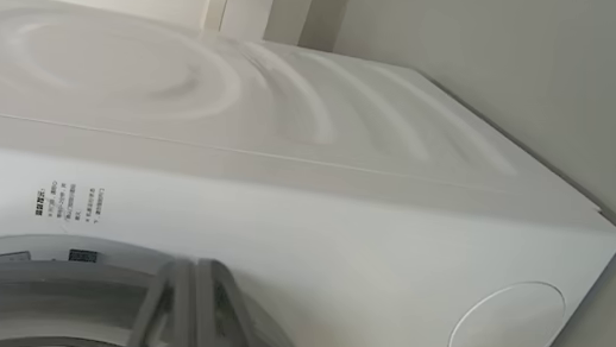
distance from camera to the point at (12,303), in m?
0.333 metres
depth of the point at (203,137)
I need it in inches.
16.6 inches
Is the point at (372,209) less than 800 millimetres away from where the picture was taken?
yes
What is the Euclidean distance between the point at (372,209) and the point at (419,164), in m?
0.095 metres
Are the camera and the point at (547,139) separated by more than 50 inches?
no
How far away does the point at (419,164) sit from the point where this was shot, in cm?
49.4 centimetres
